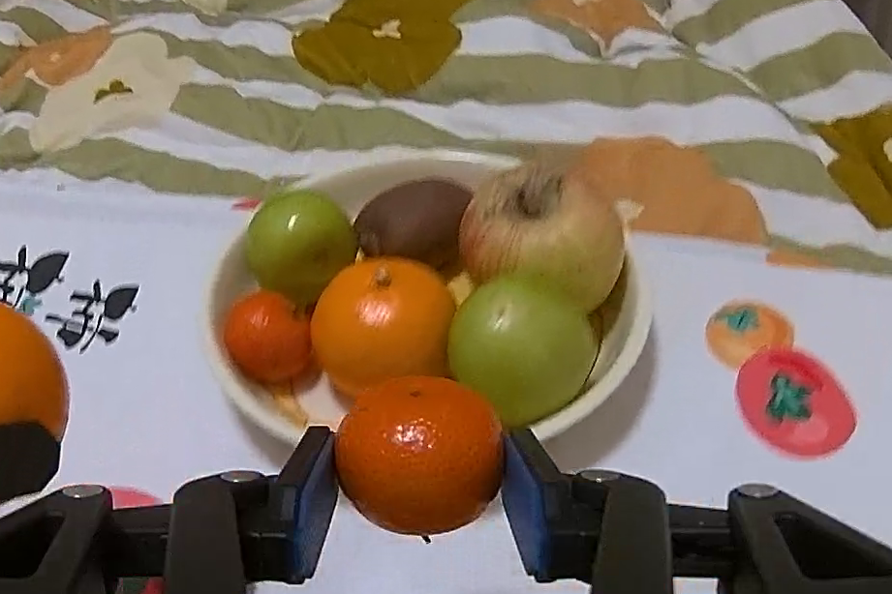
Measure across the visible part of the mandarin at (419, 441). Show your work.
Actual span ≈ 3.0 cm
Opposite edges: (419, 375), (419, 535)
Apparent span = 535 - 375 = 160 px
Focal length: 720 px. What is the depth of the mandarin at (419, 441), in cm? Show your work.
Depth = focal length × actual span / apparent span = 720 × 3.0 / 160 = 13.5 cm
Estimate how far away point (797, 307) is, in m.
0.330
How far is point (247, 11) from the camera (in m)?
1.171
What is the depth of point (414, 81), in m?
0.881
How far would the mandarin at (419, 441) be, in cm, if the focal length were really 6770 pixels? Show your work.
Depth = focal length × actual span / apparent span = 6770 × 3.0 / 160 = 126.9 cm
